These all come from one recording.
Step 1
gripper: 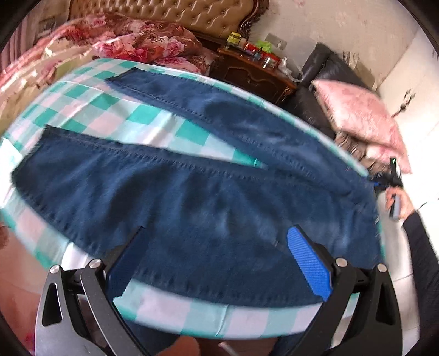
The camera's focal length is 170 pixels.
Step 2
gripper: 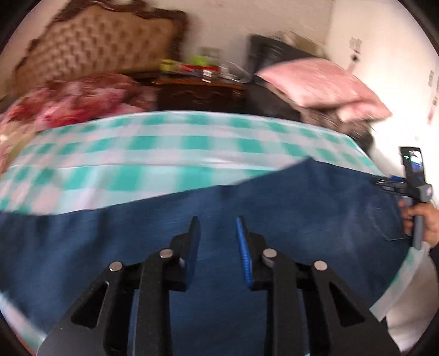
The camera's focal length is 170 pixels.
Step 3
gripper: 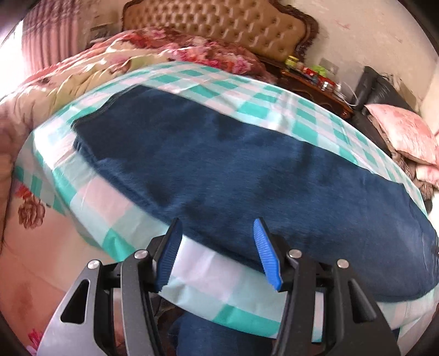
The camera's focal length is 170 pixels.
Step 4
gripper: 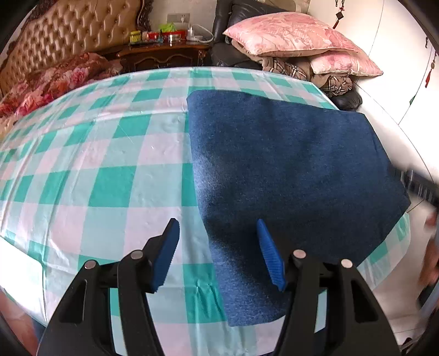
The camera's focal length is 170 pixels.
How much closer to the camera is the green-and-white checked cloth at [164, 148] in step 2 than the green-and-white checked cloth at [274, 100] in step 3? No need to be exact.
3 inches
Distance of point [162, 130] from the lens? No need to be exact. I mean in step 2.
14 inches
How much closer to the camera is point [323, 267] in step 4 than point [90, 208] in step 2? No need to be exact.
5 inches
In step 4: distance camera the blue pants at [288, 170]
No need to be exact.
6 inches
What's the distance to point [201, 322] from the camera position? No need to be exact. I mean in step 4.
4 inches
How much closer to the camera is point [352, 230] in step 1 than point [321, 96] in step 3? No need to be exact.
22 inches
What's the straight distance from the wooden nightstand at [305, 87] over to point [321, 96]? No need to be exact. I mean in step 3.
5 inches
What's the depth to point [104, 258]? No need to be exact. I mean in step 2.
5 inches
